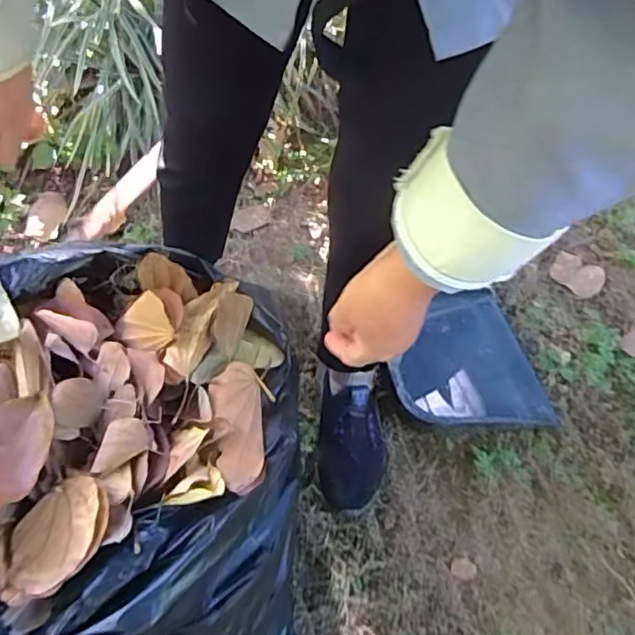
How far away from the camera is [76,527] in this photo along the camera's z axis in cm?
42.7

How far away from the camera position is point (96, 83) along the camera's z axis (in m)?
1.057

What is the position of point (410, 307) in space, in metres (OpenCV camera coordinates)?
(0.061, -0.011, 0.408)

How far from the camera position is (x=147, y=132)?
1.087 meters

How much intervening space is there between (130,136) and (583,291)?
2.996 feet

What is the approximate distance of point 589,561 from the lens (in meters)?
0.843

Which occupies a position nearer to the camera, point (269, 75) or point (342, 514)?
point (269, 75)

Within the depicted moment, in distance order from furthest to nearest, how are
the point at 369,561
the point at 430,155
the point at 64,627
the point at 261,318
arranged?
the point at 369,561, the point at 261,318, the point at 64,627, the point at 430,155

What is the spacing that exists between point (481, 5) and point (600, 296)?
0.870 metres

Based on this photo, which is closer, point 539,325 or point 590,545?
point 590,545

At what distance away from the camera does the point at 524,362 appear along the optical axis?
39.04 inches

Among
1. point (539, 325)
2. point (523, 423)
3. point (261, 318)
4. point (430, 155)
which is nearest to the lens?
point (430, 155)

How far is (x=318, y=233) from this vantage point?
1.135 m

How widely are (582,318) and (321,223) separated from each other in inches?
19.41

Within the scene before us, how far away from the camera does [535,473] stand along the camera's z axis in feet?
2.936

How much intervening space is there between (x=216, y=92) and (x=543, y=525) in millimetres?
699

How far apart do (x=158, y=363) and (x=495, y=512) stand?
1.800 ft

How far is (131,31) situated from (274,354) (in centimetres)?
79.1

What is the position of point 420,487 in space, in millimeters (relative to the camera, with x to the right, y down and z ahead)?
(132, 219, 844)

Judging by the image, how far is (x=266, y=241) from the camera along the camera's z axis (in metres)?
1.116

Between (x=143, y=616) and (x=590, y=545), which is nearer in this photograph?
(x=143, y=616)

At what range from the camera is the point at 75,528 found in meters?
0.427

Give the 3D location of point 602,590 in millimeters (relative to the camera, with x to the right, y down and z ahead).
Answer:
(350, 330, 825)
